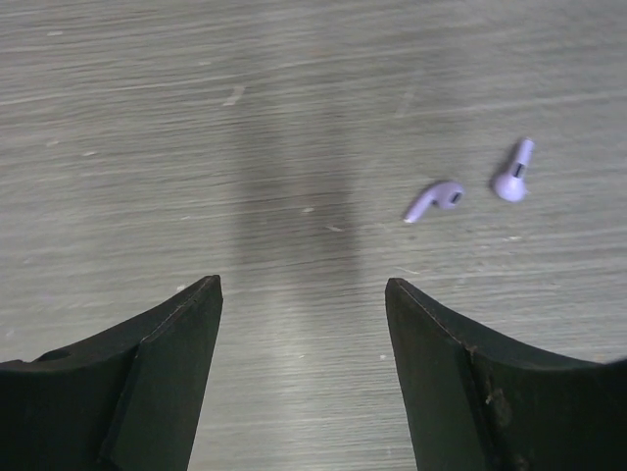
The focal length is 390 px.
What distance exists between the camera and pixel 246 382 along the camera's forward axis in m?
0.23

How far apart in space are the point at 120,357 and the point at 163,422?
0.093ft

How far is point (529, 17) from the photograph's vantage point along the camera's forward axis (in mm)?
192

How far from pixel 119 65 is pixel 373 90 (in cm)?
13.7

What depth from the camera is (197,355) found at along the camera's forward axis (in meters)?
0.12

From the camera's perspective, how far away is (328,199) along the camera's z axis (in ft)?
0.69

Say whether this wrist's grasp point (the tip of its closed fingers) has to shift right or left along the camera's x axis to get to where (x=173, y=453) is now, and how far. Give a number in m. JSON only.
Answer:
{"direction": "left", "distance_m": 0.033}

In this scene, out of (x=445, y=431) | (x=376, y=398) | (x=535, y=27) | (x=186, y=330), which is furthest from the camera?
(x=376, y=398)

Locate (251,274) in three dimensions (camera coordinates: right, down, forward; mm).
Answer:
(-33, 20, 220)

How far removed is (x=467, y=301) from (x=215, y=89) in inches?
7.16

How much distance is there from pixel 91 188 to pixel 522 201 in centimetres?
23.9

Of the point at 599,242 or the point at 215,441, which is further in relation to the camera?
the point at 215,441

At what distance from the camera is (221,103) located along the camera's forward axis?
0.674ft

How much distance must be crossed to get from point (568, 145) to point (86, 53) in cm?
26.1

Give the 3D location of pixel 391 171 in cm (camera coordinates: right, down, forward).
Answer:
(4.5, -3.7, 20.7)

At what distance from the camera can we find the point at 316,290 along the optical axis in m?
0.22

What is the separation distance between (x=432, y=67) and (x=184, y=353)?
0.592ft

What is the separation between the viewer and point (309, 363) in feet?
0.75

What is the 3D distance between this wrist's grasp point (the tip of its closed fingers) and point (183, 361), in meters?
0.06

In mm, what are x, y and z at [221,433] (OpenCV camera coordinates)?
(-54, 120, 238)

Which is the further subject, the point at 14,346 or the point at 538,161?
the point at 14,346

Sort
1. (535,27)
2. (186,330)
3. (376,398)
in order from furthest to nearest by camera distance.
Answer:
(376,398)
(535,27)
(186,330)

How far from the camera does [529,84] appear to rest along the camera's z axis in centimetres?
19.7

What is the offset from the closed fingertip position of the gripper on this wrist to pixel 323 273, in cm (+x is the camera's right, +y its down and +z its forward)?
(1.1, 0.1, 6.9)

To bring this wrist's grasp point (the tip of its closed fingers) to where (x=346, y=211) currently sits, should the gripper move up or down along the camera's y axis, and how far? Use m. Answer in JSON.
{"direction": "up", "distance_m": 0.033}

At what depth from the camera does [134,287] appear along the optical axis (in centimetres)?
22.5
